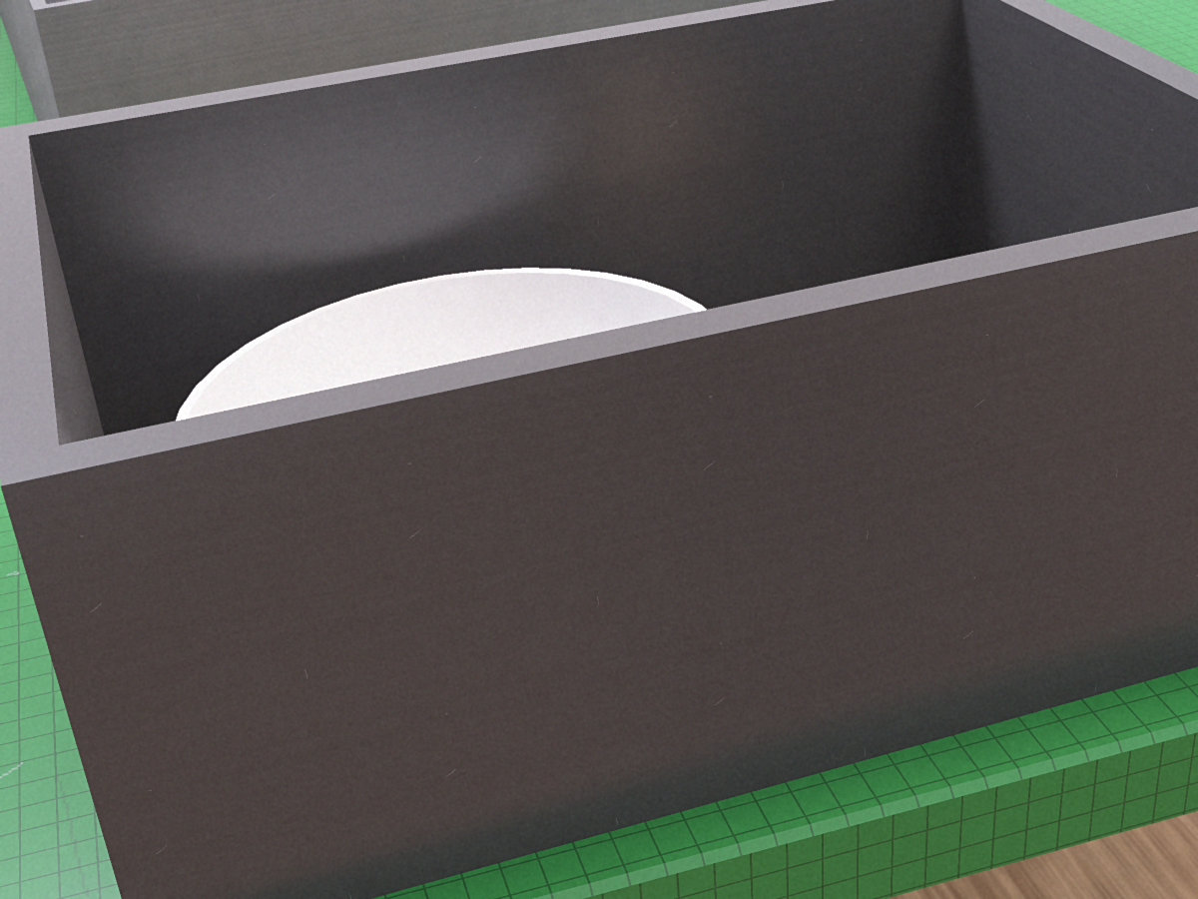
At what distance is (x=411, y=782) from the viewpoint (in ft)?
1.192

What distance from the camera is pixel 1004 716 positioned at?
41.1cm

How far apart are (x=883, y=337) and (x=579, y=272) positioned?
0.163 meters

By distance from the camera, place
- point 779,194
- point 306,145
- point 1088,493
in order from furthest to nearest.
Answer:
point 779,194, point 306,145, point 1088,493

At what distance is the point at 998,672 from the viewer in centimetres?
40.3

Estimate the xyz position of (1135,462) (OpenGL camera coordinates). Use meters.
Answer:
(0.121, -0.003, -0.385)

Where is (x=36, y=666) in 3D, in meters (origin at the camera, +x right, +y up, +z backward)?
(-0.150, -0.058, -0.457)

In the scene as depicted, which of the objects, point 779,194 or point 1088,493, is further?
point 779,194

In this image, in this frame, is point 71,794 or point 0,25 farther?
point 0,25

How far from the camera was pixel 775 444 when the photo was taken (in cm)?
35.1

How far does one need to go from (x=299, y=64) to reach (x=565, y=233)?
0.484 feet

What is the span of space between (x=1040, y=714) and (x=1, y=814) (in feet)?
0.820

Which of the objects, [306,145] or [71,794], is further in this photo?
[306,145]

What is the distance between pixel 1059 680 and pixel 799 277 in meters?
0.191

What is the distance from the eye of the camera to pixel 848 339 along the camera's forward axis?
0.344 metres

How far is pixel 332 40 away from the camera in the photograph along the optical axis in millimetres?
612

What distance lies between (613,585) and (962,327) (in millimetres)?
90

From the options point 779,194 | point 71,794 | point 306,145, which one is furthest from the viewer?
point 779,194

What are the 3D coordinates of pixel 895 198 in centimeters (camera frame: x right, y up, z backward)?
(9.6, 8.2, -55.6)

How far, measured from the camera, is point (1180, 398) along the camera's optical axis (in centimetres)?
38.0

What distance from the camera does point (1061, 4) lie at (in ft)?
2.913

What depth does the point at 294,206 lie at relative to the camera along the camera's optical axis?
1.622 ft

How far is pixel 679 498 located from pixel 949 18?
0.250 metres
